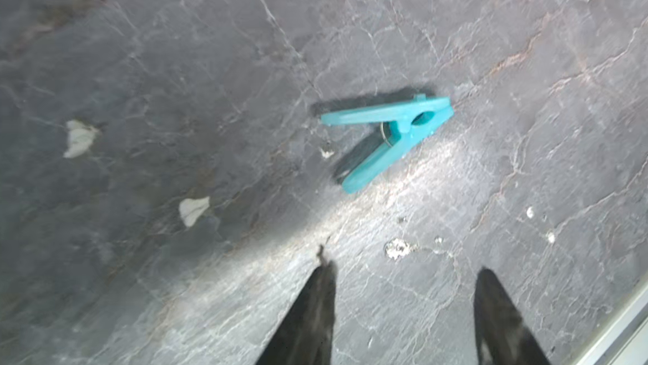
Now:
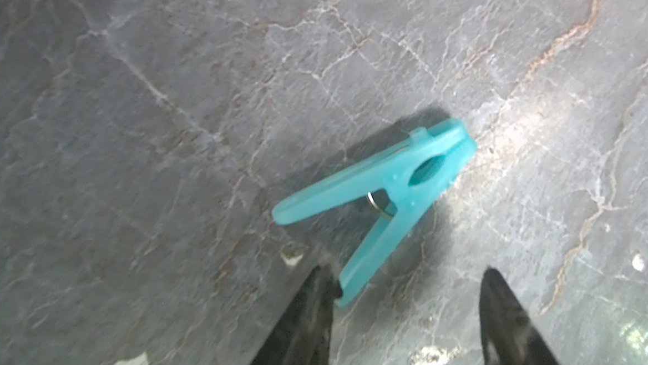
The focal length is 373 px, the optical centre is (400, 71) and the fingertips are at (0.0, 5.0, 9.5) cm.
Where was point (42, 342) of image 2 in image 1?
[136, 169]
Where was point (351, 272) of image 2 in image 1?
[361, 173]
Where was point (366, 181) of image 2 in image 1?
[385, 114]
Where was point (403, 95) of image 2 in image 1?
[418, 63]
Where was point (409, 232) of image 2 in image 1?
[403, 155]
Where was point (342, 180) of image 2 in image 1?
[371, 110]
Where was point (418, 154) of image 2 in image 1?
[419, 106]
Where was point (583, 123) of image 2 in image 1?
[513, 113]
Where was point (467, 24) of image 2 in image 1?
[462, 32]
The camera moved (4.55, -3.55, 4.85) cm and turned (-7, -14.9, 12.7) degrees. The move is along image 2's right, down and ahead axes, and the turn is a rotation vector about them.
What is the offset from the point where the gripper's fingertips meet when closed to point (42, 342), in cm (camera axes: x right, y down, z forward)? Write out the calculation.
In image 1: (136, 169)
Lens distortion: small
Corrected for the turn = (136, 169) rotated by (7, 14.9, -12.7) degrees = (284, 150)
Shift in x = 284 - 42 = 242 px
Pixels from centre = 284 - 400 = -116 px
Depth = (focal length * move right - pixels from centre * move ahead) / shift = (373 * 4.55 - (-116) * 4.85) / 242 = (1697.15 - (-562.6)) / 242 = 2259.75 / 242 = 9.3 cm
Right of the camera: about -9.0 cm
Down from the camera: about 6.4 cm
Offset = (right, down, depth) - fingertips = (-9.0, 6.4, 9.3) - (0.0, 5.0, 9.5) = (-9.0, 1.4, -0.2) cm
Would closing now pinch that exact spot? no
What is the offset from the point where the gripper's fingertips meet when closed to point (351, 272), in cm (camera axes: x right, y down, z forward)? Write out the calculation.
In image 1: (361, 173)
Lens distortion: small
Corrected for the turn = (361, 173) rotated by (7, 14.9, -12.7) degrees = (476, 122)
Shift in y = 122 - 272 = -150 px
Pixels from centre = 122 - 71 = 51 px
Depth = (focal length * move down - pixels from centre * move ahead) / shift = (373 * (-3.55) - 51 * 4.85) / (-150) = (-1324.15 - 247.35) / (-150) = -1571.5 / (-150) = 10.5 cm
Right of the camera: about -1.4 cm
Down from the camera: about 5.3 cm
Offset = (right, down, depth) - fingertips = (-1.4, 5.3, 10.5) - (0.0, 5.0, 9.5) = (-1.4, 0.3, 1.0) cm
Would closing now pinch that exact spot? maybe
